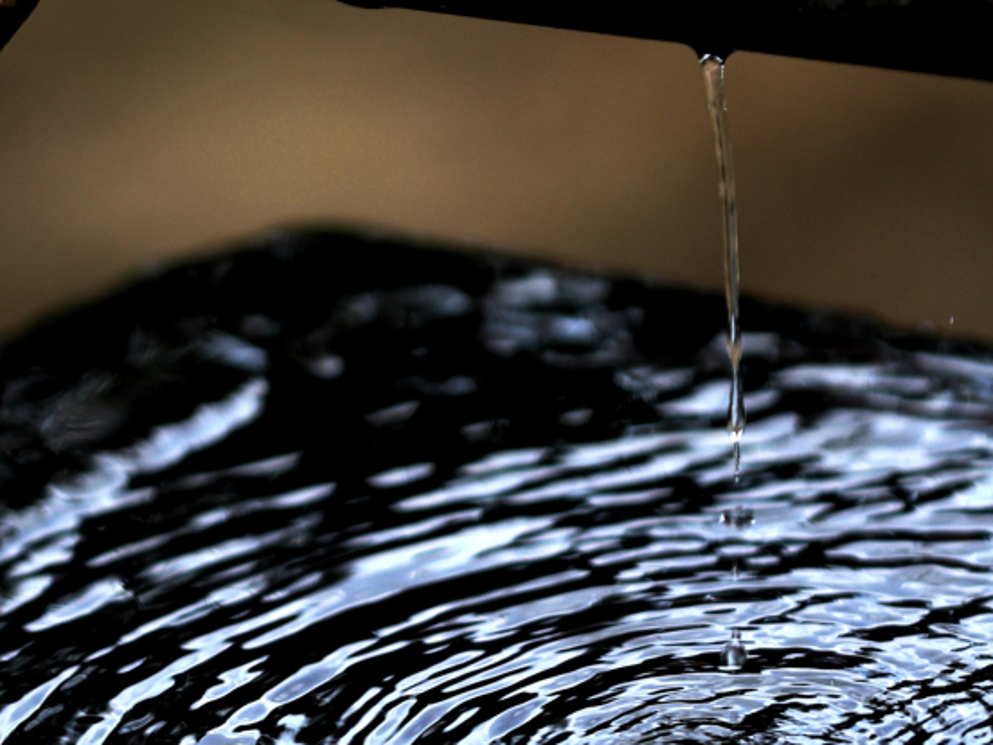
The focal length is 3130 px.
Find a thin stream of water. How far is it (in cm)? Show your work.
Position in the image: (734, 308)
Endpoints: (711, 54), (740, 668)
Apparent span = √((740 - 711)² + (668 - 54)²) = 615 px
True span ≈ 12.1 cm
Distance from the camera = focal length × true span / apparent span = 3130 × 12.1 / 615 = 61.6 cm
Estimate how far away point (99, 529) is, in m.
0.655
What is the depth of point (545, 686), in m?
0.583
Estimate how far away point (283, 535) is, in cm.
64.7
